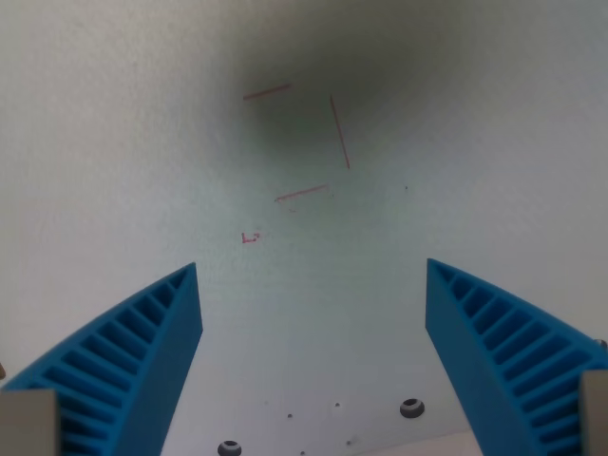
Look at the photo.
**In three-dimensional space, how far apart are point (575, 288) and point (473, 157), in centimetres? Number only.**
14.7

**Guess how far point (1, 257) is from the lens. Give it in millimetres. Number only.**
434

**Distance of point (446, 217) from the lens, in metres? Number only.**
0.431

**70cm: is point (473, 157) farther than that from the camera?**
no

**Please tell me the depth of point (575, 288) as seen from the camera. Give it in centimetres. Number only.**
46.3

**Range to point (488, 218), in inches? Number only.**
17.1

